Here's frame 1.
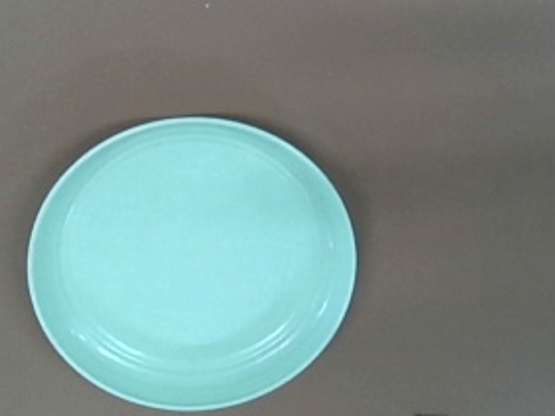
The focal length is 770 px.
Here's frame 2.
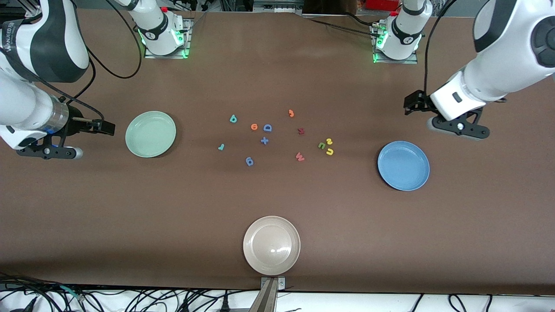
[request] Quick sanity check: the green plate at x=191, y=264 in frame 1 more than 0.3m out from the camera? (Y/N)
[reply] Y.
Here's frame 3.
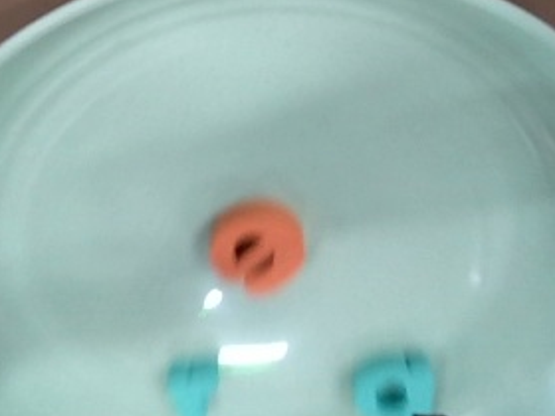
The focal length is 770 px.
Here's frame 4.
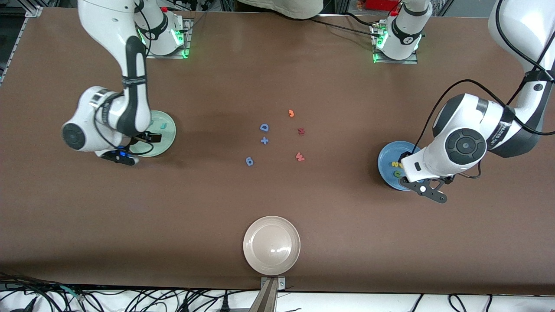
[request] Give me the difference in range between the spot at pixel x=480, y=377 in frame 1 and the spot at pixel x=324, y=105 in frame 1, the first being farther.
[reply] The spot at pixel x=480, y=377 in frame 1 is 0.092m farther back.
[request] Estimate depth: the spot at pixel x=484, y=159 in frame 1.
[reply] Approximately 0.487m.
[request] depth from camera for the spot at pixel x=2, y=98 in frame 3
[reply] Approximately 0.173m.
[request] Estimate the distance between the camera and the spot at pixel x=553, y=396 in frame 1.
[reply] Approximately 0.568m.
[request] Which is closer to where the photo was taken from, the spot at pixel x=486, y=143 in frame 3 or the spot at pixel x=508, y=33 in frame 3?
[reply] the spot at pixel x=508, y=33 in frame 3
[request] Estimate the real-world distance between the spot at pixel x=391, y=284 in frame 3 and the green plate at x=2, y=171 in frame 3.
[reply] That's roughly 0.113m.
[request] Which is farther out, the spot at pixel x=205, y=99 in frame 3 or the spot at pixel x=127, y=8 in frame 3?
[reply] The spot at pixel x=205, y=99 in frame 3 is farther.
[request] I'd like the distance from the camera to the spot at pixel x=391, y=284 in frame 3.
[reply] The spot at pixel x=391, y=284 in frame 3 sits about 0.227m away.
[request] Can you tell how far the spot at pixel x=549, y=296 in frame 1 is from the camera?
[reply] The depth is 0.533m.
